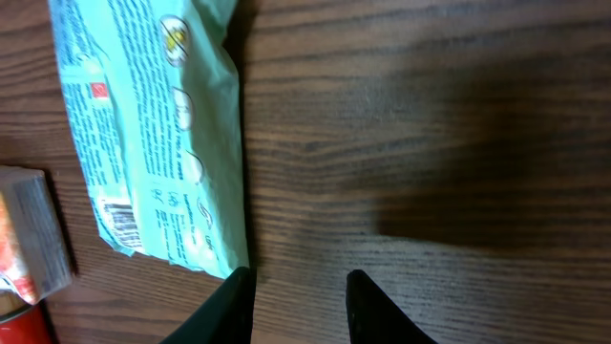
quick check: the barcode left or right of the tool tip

Left, that's it.

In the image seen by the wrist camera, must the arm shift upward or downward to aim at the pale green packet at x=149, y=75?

In the picture, up.

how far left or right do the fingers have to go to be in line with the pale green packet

49 mm left.

